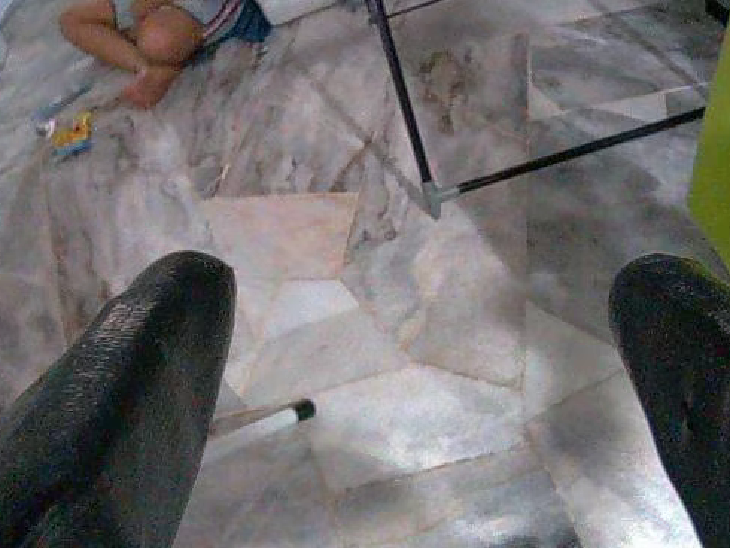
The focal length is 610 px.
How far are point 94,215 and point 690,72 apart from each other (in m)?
1.15

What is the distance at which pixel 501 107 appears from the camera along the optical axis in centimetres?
109.2

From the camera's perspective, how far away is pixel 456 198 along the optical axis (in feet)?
3.26

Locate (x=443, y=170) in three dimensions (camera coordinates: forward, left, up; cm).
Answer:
(103.5, -13.6, 18.1)

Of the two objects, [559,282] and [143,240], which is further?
[143,240]

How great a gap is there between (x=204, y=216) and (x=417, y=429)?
579mm

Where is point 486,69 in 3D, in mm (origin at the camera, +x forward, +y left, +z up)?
(1168, -241, 409)

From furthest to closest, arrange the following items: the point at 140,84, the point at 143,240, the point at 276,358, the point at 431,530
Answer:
1. the point at 140,84
2. the point at 143,240
3. the point at 276,358
4. the point at 431,530

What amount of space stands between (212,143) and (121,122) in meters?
0.28

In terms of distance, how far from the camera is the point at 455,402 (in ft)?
2.60

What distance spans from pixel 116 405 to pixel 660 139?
1061 mm

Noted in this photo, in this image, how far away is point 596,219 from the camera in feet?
2.94

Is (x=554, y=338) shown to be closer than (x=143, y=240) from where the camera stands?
Yes

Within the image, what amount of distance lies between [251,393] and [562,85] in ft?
2.56

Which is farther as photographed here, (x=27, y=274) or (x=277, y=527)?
(x=27, y=274)

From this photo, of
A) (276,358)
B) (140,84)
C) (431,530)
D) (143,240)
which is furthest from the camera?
(140,84)

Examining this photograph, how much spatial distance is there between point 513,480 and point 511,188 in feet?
1.54

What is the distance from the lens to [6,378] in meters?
0.99

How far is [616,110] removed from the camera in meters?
1.02

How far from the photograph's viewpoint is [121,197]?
47.30 inches

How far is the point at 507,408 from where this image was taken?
30.35 inches

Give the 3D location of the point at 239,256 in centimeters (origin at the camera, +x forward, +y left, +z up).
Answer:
(103.0, 21.5, 3.0)

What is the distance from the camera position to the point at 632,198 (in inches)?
35.58
